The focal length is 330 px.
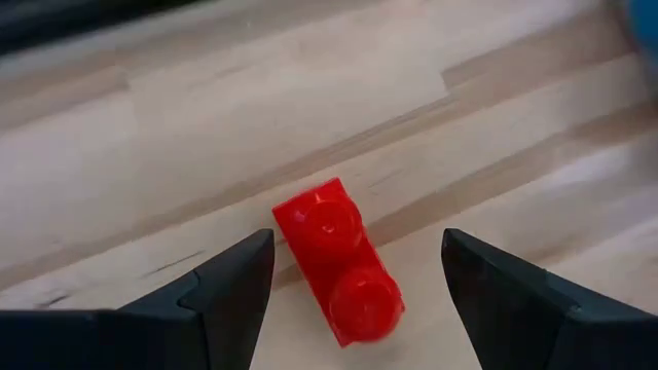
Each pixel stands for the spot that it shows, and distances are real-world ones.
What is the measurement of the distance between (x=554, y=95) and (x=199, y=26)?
0.615 ft

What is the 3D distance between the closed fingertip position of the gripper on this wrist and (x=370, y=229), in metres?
0.049

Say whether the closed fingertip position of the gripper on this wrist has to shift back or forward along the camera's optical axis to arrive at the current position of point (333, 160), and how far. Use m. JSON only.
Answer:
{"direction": "forward", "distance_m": 0.050}

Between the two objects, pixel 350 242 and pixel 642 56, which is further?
pixel 642 56

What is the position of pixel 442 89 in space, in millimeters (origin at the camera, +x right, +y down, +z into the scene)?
(57, -50, 171)

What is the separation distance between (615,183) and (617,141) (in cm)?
2.4

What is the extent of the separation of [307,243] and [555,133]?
0.149 metres

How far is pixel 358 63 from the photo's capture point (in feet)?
0.547

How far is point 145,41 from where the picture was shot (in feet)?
0.506

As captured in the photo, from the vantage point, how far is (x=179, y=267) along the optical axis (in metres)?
0.145

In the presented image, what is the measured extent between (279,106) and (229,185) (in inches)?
1.73

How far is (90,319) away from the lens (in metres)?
0.035

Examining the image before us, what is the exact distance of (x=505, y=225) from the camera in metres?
0.167

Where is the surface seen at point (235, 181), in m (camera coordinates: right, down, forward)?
(-0.044, -0.003, 0.153)

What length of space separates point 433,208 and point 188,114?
12.4 cm

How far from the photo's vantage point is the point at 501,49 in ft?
0.584

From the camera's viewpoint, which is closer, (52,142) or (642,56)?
(52,142)

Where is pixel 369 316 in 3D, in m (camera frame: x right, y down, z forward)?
(0.013, 0.045, 0.117)

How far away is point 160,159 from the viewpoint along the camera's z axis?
14.9 cm

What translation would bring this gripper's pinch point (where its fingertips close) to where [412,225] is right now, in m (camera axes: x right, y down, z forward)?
(0.029, -0.001, 0.051)

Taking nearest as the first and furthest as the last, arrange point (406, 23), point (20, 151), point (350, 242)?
point (350, 242) → point (20, 151) → point (406, 23)

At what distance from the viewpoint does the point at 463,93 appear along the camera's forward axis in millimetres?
172

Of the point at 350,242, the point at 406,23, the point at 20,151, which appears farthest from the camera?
the point at 406,23

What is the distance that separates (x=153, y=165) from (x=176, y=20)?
0.233 feet

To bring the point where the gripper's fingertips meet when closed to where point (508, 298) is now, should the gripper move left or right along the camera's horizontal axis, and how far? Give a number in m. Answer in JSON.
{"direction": "right", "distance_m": 0.029}

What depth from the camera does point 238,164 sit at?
0.154 meters

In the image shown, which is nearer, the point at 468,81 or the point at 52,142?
the point at 52,142
